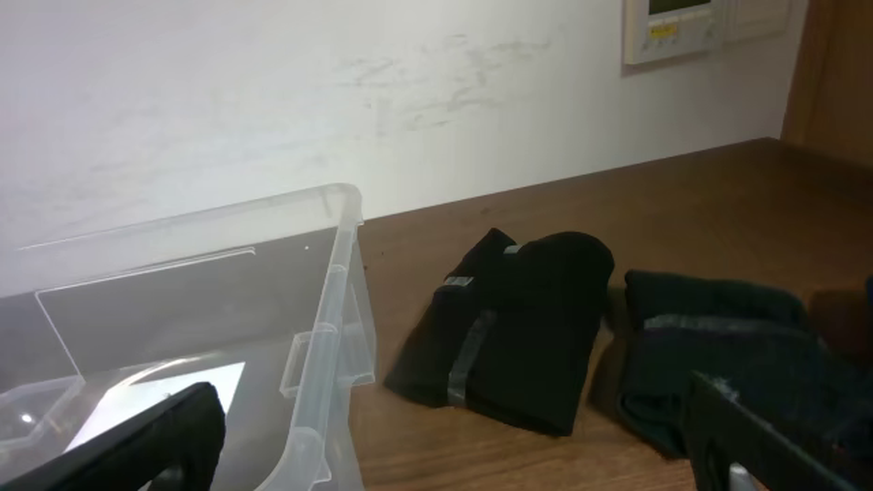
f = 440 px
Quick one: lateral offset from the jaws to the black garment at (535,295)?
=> 76 mm to the right
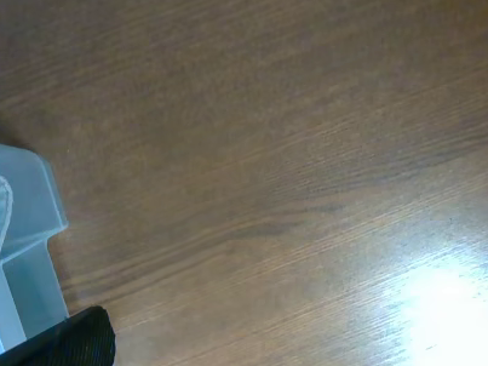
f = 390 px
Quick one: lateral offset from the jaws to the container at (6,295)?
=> 158 mm to the left
